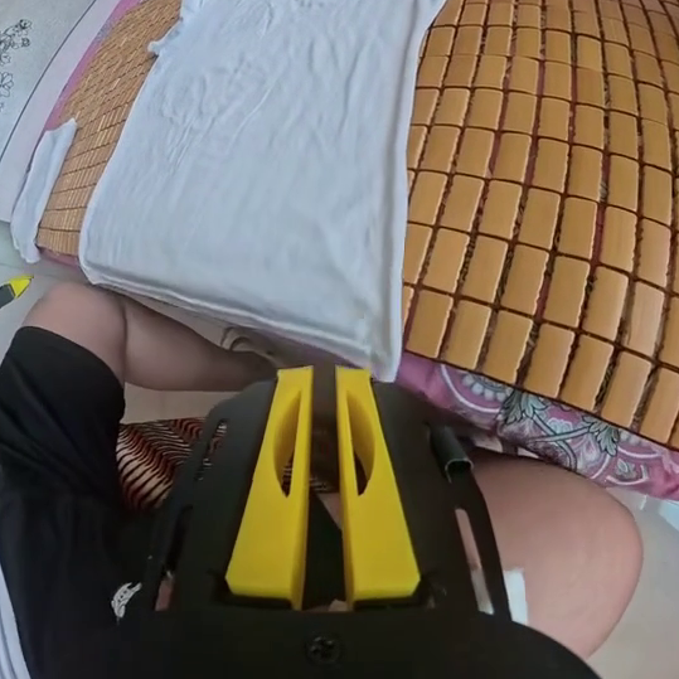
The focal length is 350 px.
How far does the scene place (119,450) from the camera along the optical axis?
1.042 feet

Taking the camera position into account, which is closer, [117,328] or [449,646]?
[449,646]

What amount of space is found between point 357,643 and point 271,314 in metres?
0.218

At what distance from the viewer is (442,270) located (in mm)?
192

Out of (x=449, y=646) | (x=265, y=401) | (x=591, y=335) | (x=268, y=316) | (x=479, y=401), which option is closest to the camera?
(x=449, y=646)

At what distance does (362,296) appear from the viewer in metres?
0.211

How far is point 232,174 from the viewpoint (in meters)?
0.278

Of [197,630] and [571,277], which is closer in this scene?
[197,630]

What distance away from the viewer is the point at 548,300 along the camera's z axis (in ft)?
0.539

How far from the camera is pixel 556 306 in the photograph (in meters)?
0.162

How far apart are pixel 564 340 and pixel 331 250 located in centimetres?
14.6

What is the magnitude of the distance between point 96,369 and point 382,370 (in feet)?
1.028

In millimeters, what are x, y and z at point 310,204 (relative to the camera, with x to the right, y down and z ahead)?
(-20, -93, 236)

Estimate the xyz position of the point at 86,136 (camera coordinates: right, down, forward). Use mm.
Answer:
(-465, -392, 502)

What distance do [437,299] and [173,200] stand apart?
0.889ft

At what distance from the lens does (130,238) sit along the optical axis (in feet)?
1.108

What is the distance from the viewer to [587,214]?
15.9cm

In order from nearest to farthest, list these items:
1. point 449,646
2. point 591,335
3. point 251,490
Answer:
point 449,646
point 251,490
point 591,335

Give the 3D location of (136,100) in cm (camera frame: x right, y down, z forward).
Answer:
(-29.5, -36.4, 41.0)

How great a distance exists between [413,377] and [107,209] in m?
0.421

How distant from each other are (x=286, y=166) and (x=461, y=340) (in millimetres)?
181

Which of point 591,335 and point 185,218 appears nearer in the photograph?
point 591,335

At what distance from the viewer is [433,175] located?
0.201 m
